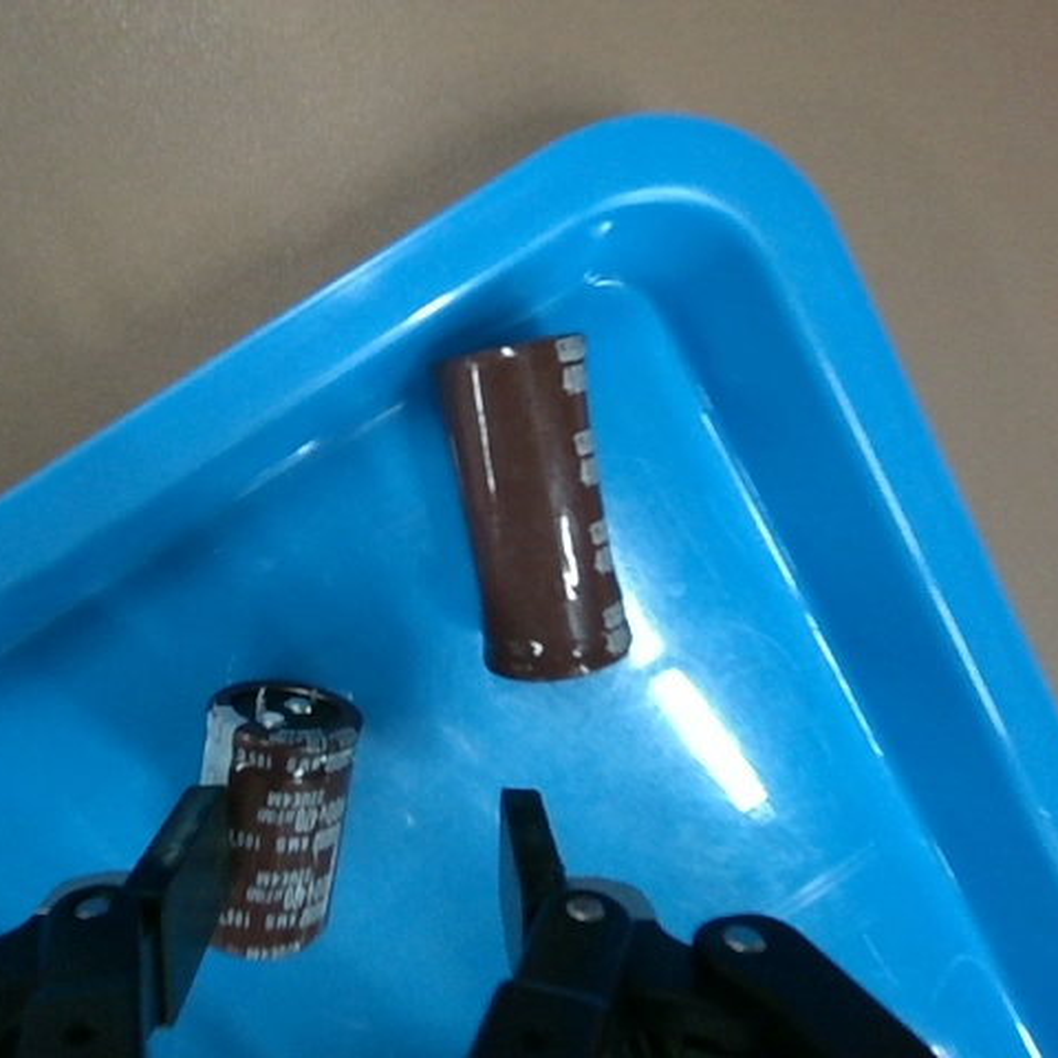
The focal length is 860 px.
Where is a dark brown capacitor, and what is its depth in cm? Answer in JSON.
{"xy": [512, 397], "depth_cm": 14.5}
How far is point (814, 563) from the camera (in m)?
0.180
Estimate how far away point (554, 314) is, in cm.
17.0
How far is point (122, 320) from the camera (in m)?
0.166
